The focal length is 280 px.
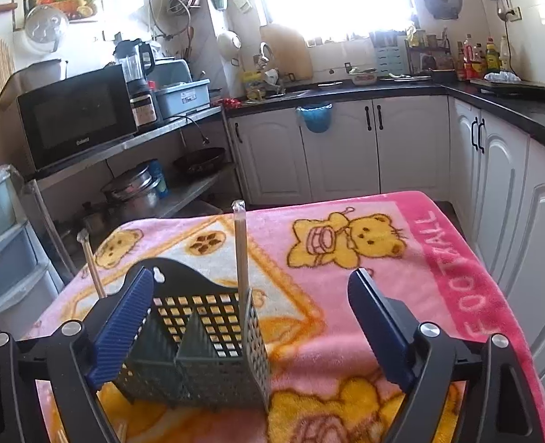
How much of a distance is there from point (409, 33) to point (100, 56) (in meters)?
1.853

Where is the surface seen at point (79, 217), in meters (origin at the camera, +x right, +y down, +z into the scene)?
(-0.826, -0.001, 0.997)

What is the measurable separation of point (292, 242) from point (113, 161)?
117.2cm

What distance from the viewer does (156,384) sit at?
22.7cm

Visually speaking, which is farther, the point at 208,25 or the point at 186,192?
the point at 208,25

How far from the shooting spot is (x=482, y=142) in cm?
76.4

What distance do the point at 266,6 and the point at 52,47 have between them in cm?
157.7

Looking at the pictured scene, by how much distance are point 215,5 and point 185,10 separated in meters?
0.263

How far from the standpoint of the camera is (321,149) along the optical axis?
147.1 cm

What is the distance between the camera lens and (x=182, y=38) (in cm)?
152.7

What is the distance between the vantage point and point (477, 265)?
0.334 metres

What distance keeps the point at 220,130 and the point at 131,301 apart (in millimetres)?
1624

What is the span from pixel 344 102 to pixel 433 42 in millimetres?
846

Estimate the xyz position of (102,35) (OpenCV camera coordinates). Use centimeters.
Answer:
(-90.7, -99.5, 104.5)

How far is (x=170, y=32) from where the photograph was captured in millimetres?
1486

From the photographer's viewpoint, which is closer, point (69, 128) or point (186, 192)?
point (69, 128)

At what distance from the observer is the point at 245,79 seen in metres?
1.852

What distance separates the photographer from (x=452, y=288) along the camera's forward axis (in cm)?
32.4

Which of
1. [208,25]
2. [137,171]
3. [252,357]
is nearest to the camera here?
[252,357]

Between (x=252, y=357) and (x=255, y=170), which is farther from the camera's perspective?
(x=255, y=170)

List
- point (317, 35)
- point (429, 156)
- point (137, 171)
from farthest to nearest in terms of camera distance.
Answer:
point (317, 35) > point (429, 156) > point (137, 171)

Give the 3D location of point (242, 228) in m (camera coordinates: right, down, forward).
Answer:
(-0.026, 0.006, 0.239)

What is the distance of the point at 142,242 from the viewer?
627mm
